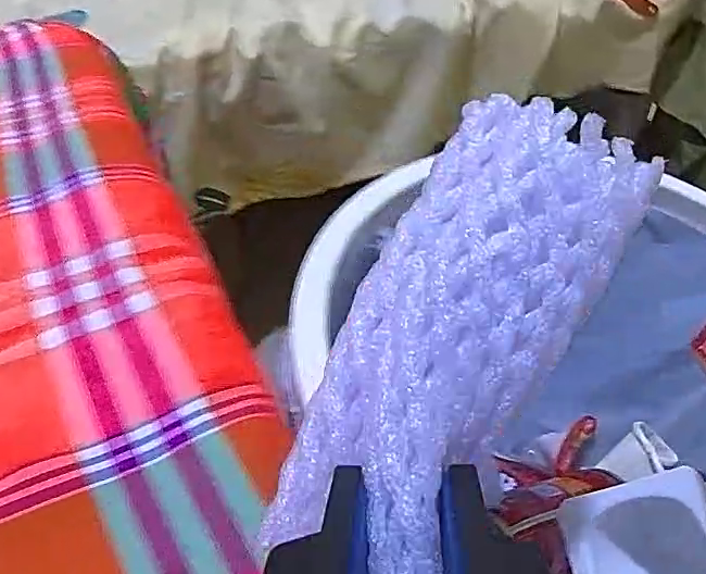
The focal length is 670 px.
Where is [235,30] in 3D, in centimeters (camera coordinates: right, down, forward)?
(-11.2, -23.8, 58.6)

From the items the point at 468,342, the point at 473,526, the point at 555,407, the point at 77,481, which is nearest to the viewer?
the point at 473,526

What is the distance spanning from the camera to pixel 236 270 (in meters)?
0.75

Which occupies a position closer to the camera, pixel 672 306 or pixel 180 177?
pixel 672 306

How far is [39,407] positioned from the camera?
19.1 centimetres

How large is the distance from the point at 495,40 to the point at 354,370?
0.69 meters

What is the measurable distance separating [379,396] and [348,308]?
0.13m

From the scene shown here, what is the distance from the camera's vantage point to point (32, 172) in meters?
0.28

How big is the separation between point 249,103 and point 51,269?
407 mm

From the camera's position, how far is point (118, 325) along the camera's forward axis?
0.22m

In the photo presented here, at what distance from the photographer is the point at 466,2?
687mm

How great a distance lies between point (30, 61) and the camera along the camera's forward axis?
1.189 ft

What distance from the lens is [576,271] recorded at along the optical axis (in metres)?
0.12

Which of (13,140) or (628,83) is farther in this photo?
(628,83)

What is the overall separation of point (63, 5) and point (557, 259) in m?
0.70

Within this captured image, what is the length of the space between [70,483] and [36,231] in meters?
0.12

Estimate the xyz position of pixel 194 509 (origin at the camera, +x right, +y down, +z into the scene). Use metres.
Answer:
(-0.044, 0.060, 0.173)

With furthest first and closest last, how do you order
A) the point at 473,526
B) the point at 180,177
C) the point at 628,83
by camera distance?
the point at 628,83, the point at 180,177, the point at 473,526

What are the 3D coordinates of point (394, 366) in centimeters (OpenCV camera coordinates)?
(0.7, 1.4, 11.5)

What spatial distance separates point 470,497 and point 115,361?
14.5cm

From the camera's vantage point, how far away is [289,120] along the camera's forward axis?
63.6cm

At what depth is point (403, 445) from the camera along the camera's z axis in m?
0.11

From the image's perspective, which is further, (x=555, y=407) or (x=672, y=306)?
(x=555, y=407)
